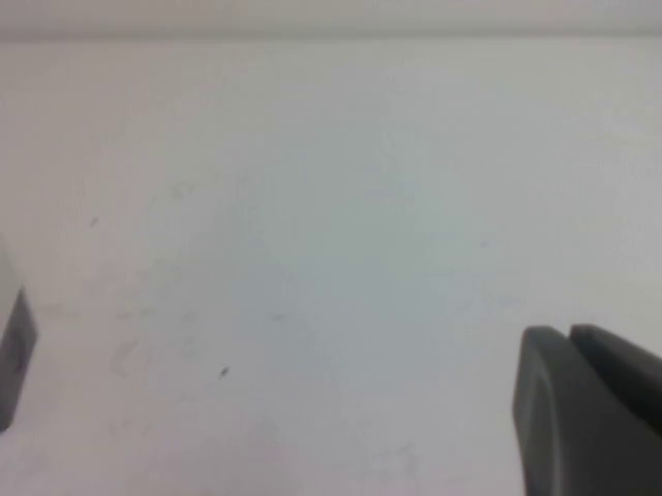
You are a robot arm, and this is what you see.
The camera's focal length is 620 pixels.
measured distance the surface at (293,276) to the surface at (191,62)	34.8 centimeters
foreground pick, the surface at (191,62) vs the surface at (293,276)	The surface at (293,276)
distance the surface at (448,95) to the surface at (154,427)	39.9 centimeters
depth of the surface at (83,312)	36.1 centimeters
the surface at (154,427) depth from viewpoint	29.7 centimeters
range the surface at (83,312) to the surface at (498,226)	26.2 centimeters
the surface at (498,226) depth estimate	41.0 centimeters
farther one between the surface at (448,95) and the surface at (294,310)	The surface at (448,95)
